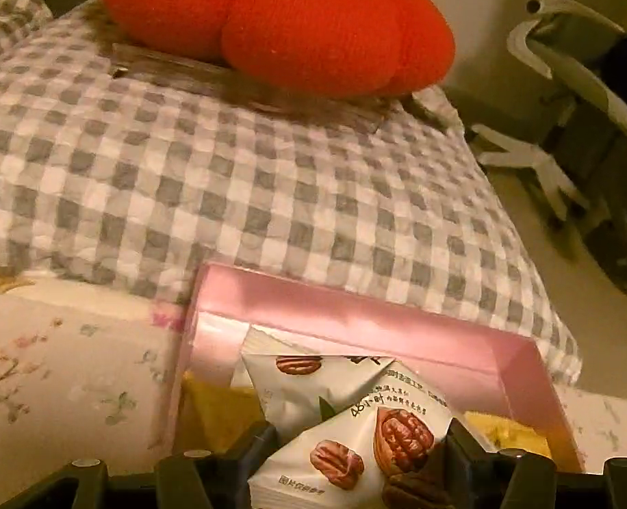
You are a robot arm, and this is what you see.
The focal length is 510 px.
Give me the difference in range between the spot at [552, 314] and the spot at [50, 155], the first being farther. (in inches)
5.0 inches
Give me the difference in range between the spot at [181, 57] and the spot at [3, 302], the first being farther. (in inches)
4.6 inches
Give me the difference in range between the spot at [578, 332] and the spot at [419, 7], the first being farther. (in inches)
28.7 inches
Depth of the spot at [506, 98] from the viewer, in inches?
80.9 inches
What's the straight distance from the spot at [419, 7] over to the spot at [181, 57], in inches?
8.6 inches
